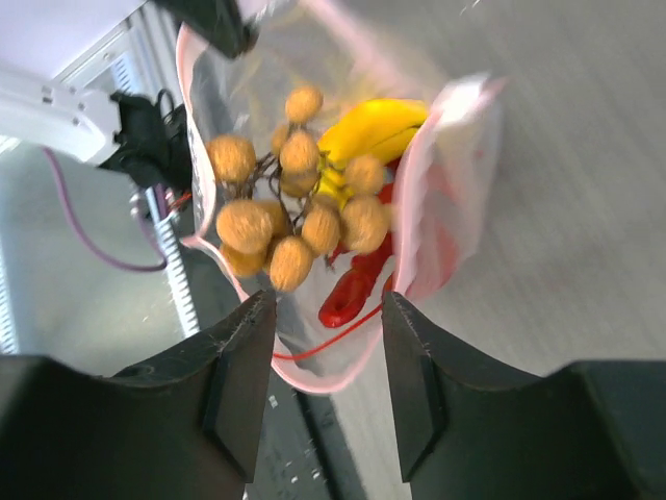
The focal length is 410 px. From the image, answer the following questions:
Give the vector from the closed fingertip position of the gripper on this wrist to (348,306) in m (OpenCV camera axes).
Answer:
(0.009, 0.009, 0.046)

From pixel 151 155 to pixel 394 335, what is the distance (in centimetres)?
42.5

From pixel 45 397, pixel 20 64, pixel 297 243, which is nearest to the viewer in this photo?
pixel 45 397

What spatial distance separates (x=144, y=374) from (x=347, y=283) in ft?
0.468

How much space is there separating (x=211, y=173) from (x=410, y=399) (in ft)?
0.492

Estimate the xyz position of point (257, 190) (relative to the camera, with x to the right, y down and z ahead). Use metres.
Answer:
(-0.040, -0.031, 0.214)

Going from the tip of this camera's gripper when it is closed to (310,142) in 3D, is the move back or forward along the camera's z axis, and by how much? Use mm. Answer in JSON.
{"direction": "forward", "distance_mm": 65}

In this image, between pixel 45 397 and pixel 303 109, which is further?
pixel 303 109

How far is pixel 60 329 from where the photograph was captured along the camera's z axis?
2.080 feet

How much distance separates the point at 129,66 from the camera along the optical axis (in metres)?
0.640

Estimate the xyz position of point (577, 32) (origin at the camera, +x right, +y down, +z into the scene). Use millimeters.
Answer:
(246, -220, 409)

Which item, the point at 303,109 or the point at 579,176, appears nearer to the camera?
the point at 303,109

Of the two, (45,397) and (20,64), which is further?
(20,64)

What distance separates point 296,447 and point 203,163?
381mm

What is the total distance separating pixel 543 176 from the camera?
0.405 metres

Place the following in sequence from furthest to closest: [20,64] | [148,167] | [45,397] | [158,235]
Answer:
[20,64], [158,235], [148,167], [45,397]

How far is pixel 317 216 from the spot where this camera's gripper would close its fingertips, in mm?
62

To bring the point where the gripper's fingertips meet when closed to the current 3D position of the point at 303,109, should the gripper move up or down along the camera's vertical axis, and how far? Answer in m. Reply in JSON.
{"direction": "up", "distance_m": 0.092}

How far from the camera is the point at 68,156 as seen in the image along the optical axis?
676 millimetres

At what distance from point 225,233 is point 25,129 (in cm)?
30.9

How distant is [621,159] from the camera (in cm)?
38.2

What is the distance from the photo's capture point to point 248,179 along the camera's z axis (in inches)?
8.25

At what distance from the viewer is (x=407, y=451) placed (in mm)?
99

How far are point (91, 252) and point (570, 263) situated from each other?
0.651m

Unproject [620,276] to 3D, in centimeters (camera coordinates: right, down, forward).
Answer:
(26.4, 2.5, 37.2)

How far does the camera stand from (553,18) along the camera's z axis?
418 mm

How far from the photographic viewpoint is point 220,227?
0.194m
